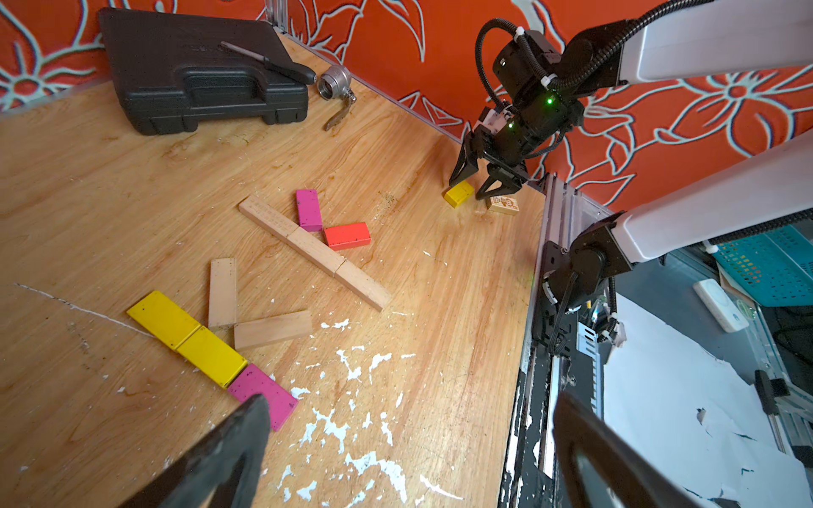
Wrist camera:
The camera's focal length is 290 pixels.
Input: In terms of the image's left and right, which way does the small yellow block near (204, 350) go to reach the orange block near (351, 235)?
Output: right
Input: Image-space vertical direction of the orange block near (351, 235) relative to the short yellow block near (156, 313): up or down?
Output: up
Input: In this wrist-camera shot, is the orange block near (351, 235) to the right or the left of the short yellow block near (156, 313)?
Output: right
Input: Measured from the camera's view, what's the offset of the small yellow block near (204, 350) from the purple block near (252, 382) in left/right, up/down and forward/back? In centimetres, please. Positive means left and up and forward.
Output: +4.8, +2.8, +0.1
